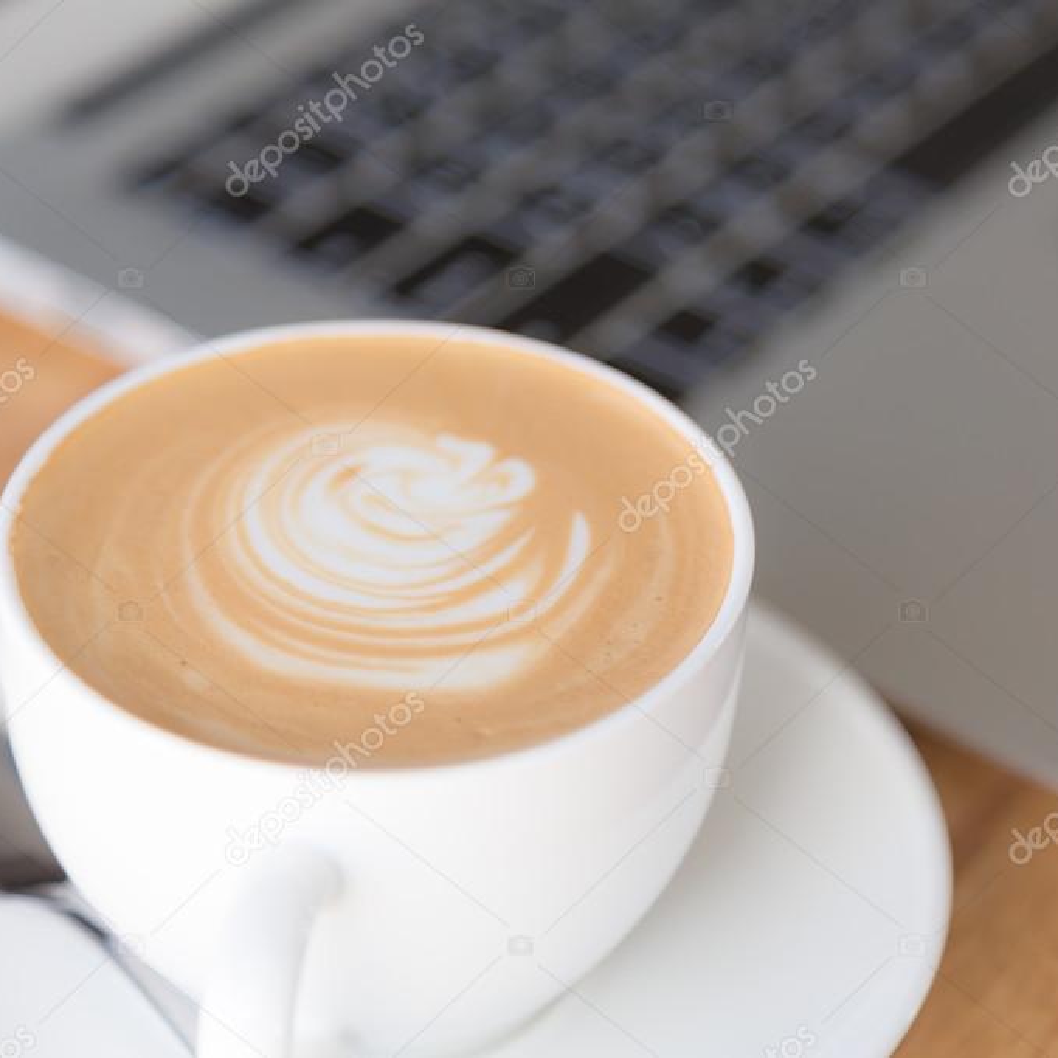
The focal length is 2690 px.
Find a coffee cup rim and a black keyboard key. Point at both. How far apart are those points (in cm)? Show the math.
Coffee cup rim: pixel (371, 326), depth ≈ 38.6 cm
Black keyboard key: pixel (579, 297), depth ≈ 47.1 cm
Offset in the image plane ≈ 3.0 cm
Depth offset = 47.1 − 38.6 = 8.5 cm
Straight-line distance = √(offset in the image plane² + depth offset²) = √(3.0² + 8.5²) = 9.0 cm
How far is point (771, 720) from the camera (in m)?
0.402
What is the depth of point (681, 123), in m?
0.516
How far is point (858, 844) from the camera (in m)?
0.385
